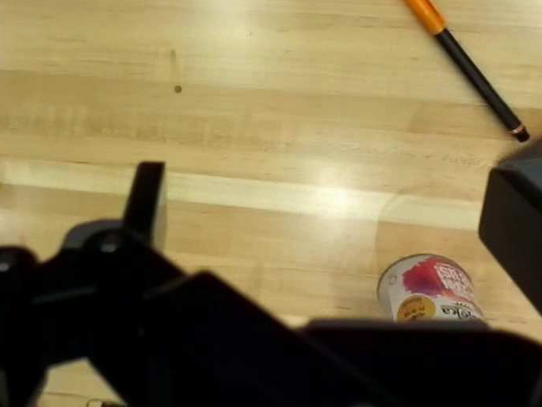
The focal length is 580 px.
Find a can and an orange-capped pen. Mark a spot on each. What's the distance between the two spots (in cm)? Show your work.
Can: pixel (425, 293), depth ≈ 43.2 cm
Orange-capped pen: pixel (466, 63), depth ≈ 40.0 cm
Gap in the image plane ≈ 16.9 cm
Depth gap = 43.2 − 40.0 = 3.2 cm
Straight-line distance = √(gap in the image plane² + depth gap²) = √(16.9² + 3.2²) = 17.2 cm
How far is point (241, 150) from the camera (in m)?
0.46
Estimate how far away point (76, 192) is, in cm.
49.9
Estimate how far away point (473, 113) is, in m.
0.42
